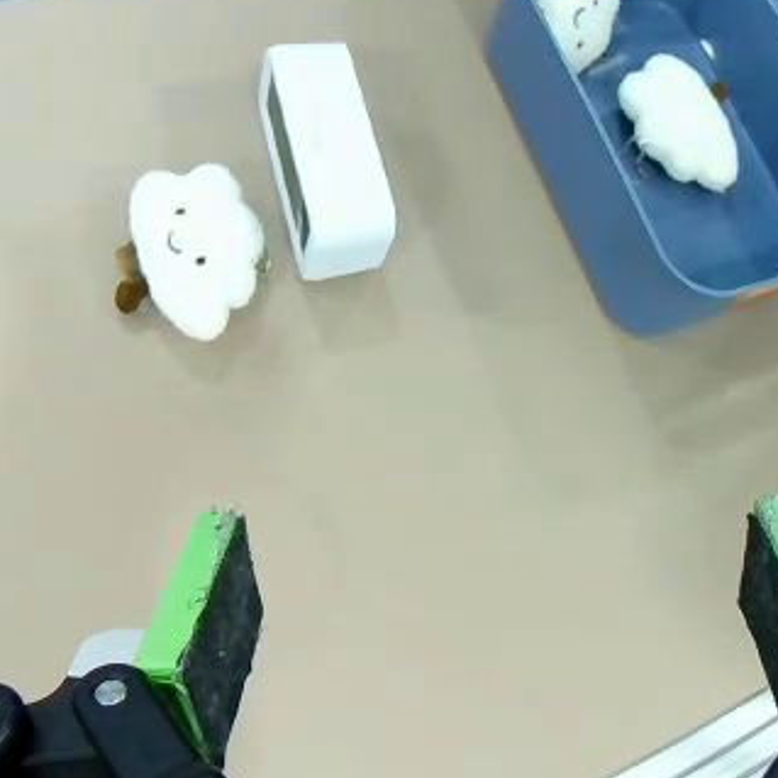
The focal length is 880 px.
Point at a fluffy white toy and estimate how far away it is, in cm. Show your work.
Location: (684, 132)
Edges: (622, 86), (737, 155)
Size in the image = √((737 − 622)² + (155 − 86)²) = 134 px
Physical size ≈ 9.4 cm
Depth = focal length × physical size ÷ size in the image = 880 × 9.4 ÷ 134 = 61.7 cm
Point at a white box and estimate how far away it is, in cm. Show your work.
Location: (325, 157)
Edges: (299, 45), (353, 271)
Size in the image = √((353 − 299)² + (271 − 45)²) = 232 px
Physical size ≈ 13.6 cm
Depth = focal length × physical size ÷ size in the image = 880 × 13.6 ÷ 232 = 51.6 cm
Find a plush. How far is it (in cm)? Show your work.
Location: (196, 254)
Edges: (132, 238), (267, 263)
Size in the image = √((267 − 132)² + (263 − 238)²) = 137 px
Physical size ≈ 7.7 cm
Depth = focal length × physical size ÷ size in the image = 880 × 7.7 ÷ 137 = 49.5 cm
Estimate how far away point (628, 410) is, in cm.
55.2
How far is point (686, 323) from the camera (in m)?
0.544
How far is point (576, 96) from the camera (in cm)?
52.0
